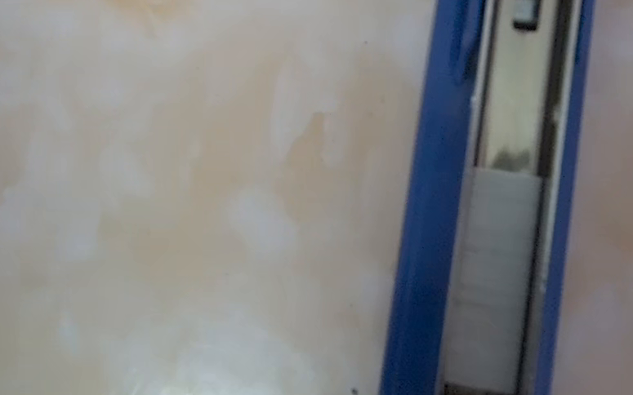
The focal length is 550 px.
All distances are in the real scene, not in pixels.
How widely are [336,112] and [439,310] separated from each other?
47 millimetres

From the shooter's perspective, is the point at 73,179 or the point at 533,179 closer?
the point at 533,179

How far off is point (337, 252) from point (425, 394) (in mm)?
34

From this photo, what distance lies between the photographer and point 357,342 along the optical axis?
0.419 feet

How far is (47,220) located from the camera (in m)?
0.14

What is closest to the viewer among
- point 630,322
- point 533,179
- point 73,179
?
point 533,179

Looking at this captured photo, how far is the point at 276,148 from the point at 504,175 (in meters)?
0.06

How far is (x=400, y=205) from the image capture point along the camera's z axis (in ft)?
0.41

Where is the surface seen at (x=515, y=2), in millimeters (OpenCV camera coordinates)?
(34, -31, 88)

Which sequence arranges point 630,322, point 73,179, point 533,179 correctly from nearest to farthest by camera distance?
1. point 533,179
2. point 630,322
3. point 73,179

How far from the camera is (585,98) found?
113 mm

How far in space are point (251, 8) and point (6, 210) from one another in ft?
0.25

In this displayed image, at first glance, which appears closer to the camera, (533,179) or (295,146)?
(533,179)

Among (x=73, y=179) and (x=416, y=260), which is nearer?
(x=416, y=260)

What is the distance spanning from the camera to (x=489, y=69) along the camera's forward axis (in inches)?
3.60

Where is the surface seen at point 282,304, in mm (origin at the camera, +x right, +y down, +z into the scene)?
(-7, 22, 131)

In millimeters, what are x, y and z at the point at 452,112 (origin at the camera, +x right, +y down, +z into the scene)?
(30, -17, 114)

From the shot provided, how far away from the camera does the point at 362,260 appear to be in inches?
4.97

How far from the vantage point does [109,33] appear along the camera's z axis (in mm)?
136

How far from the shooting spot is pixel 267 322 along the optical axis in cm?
13.2

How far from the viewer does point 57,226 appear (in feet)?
0.47

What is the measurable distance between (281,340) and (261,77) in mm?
57

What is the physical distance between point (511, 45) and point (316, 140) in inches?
2.02
